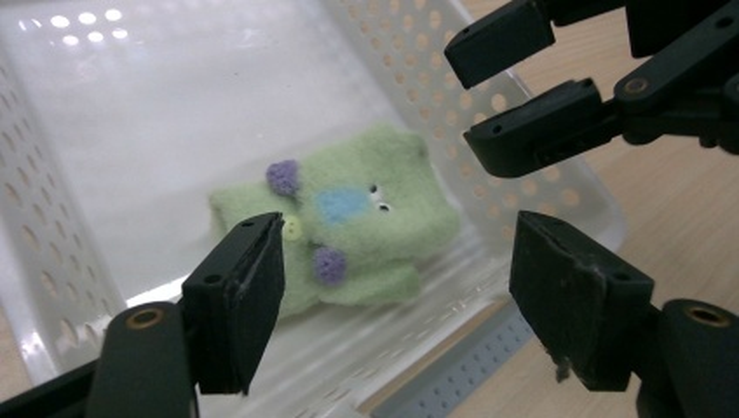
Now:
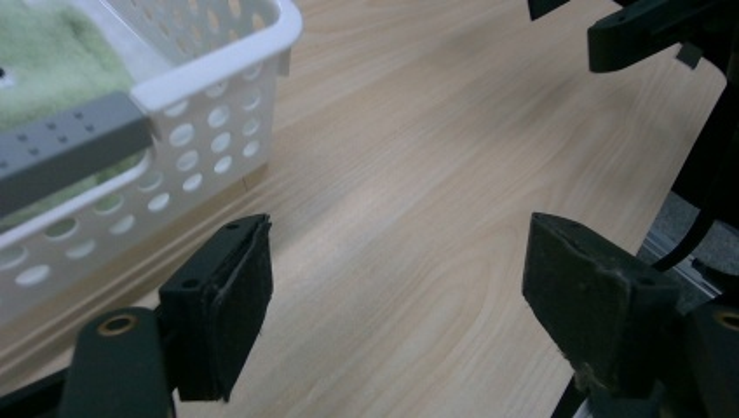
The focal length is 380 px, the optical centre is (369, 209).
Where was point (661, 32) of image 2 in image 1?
moved
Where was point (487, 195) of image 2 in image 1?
hidden
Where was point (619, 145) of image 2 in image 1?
out of view
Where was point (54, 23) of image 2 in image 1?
[413, 154]
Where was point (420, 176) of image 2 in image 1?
hidden
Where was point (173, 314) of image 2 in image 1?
on the gripper
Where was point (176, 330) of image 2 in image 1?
on the gripper
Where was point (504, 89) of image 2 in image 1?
[664, 211]
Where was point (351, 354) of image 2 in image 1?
out of view
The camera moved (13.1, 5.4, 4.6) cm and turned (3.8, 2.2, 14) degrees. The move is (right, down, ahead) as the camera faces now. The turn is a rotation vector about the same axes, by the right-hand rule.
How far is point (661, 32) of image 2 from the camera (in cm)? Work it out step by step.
Same point in image 1: it moved, so can't triangulate
Depth by eye ≈ 15.7 cm
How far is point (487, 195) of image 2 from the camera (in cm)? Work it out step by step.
Same point in image 1: hidden, so can't triangulate
Depth by eye ≈ 22.0 cm
